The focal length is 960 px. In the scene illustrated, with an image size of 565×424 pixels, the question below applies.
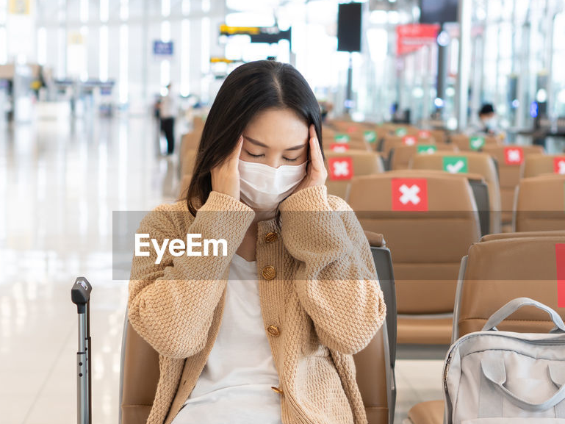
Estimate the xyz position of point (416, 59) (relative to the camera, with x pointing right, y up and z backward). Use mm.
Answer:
(3754, 4292, -27213)

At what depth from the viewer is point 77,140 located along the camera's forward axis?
25427 mm

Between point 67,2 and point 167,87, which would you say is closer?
point 167,87

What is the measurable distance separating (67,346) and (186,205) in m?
2.81

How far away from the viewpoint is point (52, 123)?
129 ft

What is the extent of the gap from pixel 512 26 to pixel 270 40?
9613 millimetres

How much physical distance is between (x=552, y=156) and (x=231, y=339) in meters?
4.23

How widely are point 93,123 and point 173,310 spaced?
40.2m

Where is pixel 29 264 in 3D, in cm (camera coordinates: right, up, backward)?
(-180, -38, -678)

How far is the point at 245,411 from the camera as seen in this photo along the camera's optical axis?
70.7 inches

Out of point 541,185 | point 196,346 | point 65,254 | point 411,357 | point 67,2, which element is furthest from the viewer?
point 67,2

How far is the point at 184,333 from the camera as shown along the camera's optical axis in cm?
176

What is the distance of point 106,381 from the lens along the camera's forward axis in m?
4.08

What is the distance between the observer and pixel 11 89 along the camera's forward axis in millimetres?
38723

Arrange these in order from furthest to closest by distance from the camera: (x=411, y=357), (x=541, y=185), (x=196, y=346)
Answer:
(x=541, y=185)
(x=411, y=357)
(x=196, y=346)

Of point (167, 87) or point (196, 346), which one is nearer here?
point (196, 346)

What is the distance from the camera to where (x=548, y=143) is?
16824 mm

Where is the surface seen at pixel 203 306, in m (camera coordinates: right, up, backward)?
(-0.15, -0.18, -1.79)

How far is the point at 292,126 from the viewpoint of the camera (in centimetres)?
193

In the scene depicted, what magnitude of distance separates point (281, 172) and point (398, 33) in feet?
63.8

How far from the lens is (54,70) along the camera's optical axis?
5045 centimetres

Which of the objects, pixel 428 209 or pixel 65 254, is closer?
pixel 428 209

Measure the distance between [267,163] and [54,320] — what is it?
350cm
